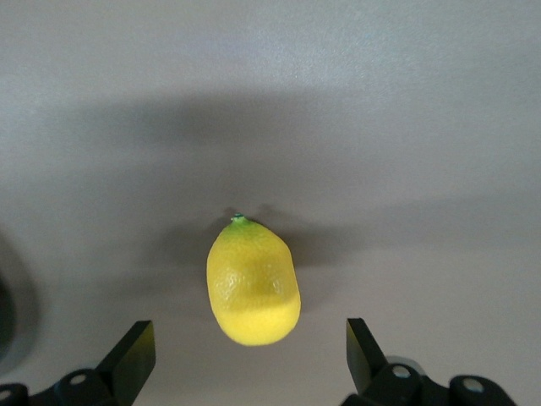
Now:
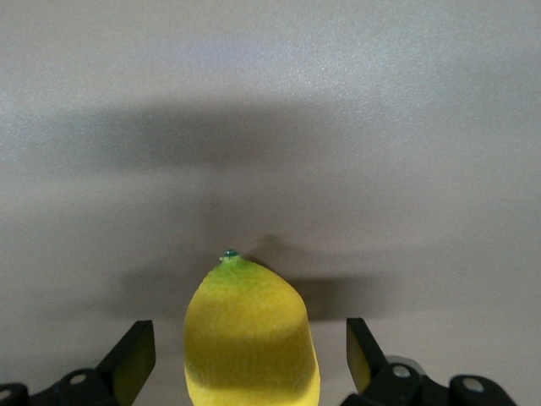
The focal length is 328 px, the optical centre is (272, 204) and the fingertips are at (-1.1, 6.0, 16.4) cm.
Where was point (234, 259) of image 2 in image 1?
[241, 219]
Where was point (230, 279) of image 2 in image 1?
[238, 232]
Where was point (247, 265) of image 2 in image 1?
[250, 223]
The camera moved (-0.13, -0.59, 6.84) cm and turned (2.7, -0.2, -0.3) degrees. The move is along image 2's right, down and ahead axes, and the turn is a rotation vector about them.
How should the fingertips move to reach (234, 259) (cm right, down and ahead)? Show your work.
Match in image 1: (241, 219)
Lens distortion: small
Without the rotation = (241, 219) rotated by (-2.7, 0.2, 0.3) degrees = (242, 234)
Parallax in y = 234 - 259 = -25 px
Pixels from centre = 234 - 204 = 30 px
Depth = (focal length × move down - pixels from centre × move ahead) / parallax = (328 × (-0.59) - 30 × 6.84) / (-25) = (-193.52 - 205.2) / (-25) = -398.72 / (-25) = 15.9 cm
Right of the camera = (x - centre x) × depth / focal length = (234 - 272) × 15.9 / 328 = -1.8 cm
Down from the camera = (y - centre y) × depth / focal length = (259 - 204) × 15.9 / 328 = 2.7 cm
Offset = (right, down, depth) - fingertips = (-1.8, 2.7, 15.9) - (-1.1, 6.0, 16.4) = (-0.7, -3.3, -0.5) cm
Between the fingers? no
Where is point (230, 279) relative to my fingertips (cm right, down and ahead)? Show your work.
Match in image 1: (238, 232)
Lens distortion: small
Without the rotation = (238, 232) rotated by (-2.7, 0.2, 0.3) degrees = (239, 247)
Parallax in y = 247 - 279 = -32 px
Pixels from centre = 247 - 204 = 43 px
Depth = (focal length × move down - pixels from centre × move ahead) / parallax = (328 × (-0.59) - 43 × 6.84) / (-32) = (-193.52 - 294.12) / (-32) = -487.64 / (-32) = 15.2 cm
Right of the camera = (x - centre x) × depth / focal length = (230 - 272) × 15.2 / 328 = -1.9 cm
Down from the camera = (y - centre y) × depth / focal length = (279 - 204) × 15.2 / 328 = 3.5 cm
Offset = (right, down, depth) - fingertips = (-1.9, 3.5, 15.2) - (-1.1, 6.0, 16.4) = (-0.8, -2.5, -1.2) cm
Between the fingers? no
